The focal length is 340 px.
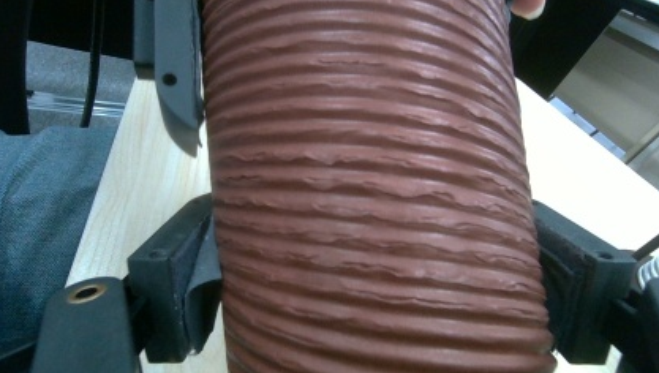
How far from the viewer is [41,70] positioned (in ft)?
4.07

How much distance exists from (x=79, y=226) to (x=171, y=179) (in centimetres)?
8.8

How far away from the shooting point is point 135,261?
62mm

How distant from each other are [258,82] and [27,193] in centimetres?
26.5

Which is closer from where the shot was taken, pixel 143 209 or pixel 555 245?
pixel 555 245

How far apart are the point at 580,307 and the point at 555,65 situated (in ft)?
4.64

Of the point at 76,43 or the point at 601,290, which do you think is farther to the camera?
the point at 76,43

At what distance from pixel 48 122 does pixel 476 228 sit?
139.4 centimetres

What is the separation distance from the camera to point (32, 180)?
241 mm

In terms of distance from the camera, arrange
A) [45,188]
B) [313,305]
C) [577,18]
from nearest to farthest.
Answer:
[313,305], [45,188], [577,18]

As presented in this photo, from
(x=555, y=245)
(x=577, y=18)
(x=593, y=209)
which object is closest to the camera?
(x=555, y=245)

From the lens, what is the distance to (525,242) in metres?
0.06

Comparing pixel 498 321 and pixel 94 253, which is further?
pixel 94 253

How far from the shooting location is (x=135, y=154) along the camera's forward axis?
22.4 centimetres

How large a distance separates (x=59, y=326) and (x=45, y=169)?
0.864 ft

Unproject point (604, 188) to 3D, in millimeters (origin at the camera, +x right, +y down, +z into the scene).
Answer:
(304, 3, 378)

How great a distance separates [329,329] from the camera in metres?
0.05

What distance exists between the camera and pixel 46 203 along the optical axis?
23.7 cm

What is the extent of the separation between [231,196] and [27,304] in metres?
0.25

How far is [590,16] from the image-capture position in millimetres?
1068

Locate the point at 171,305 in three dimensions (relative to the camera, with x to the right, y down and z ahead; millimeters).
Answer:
(-29, 22, 63)

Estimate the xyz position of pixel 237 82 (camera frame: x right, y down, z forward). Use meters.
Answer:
(-0.017, -0.019, 0.063)

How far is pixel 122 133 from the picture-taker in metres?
0.23
